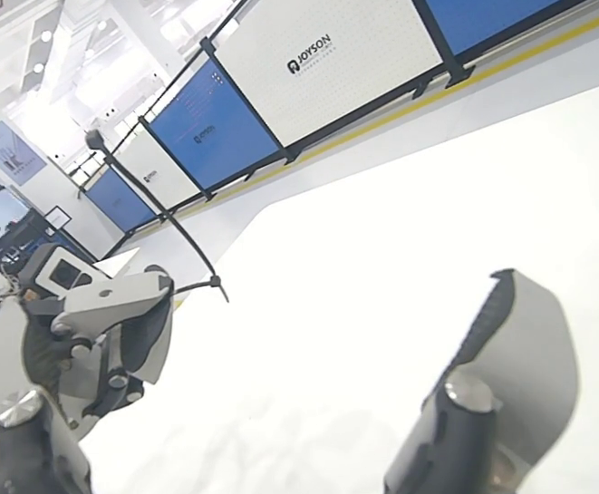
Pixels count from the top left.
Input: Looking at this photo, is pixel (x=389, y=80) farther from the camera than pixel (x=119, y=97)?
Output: No.
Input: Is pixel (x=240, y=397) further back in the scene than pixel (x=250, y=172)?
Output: No.
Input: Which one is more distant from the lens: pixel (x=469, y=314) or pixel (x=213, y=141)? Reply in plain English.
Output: Pixel (x=213, y=141) is further away.
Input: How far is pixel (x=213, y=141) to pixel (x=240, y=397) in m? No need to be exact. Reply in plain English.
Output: Just about 3.3 m.
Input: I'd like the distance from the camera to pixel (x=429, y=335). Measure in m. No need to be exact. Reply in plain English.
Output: Approximately 0.3 m.
